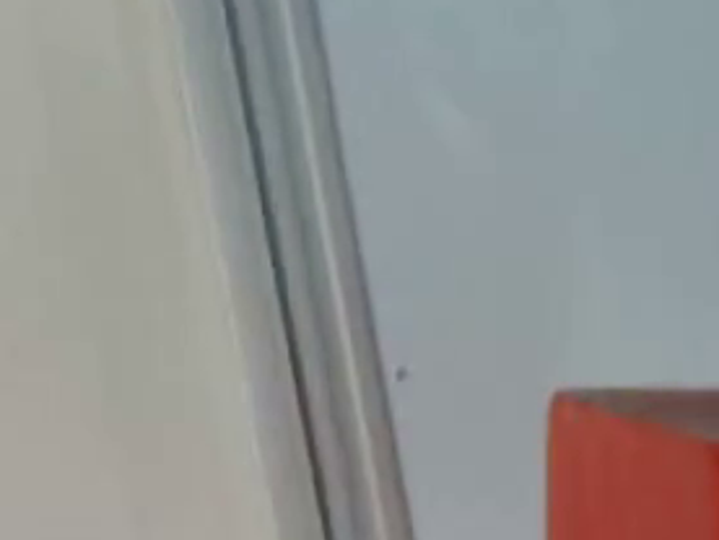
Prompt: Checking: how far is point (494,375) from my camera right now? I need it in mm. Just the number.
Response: 204

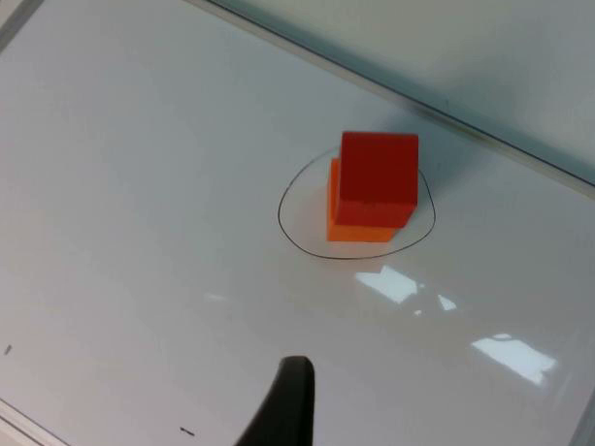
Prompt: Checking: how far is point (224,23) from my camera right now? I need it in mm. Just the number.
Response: 575

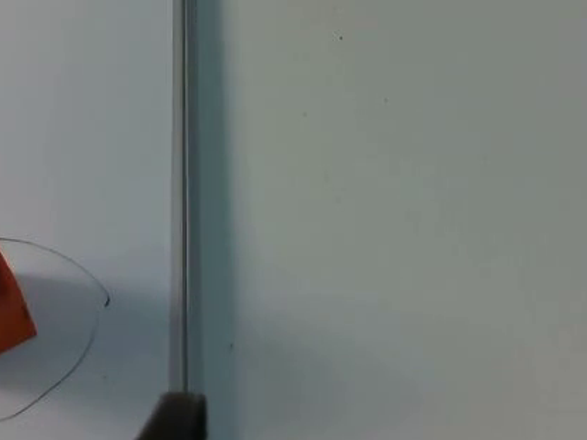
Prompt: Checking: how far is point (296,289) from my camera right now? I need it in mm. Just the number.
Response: 461

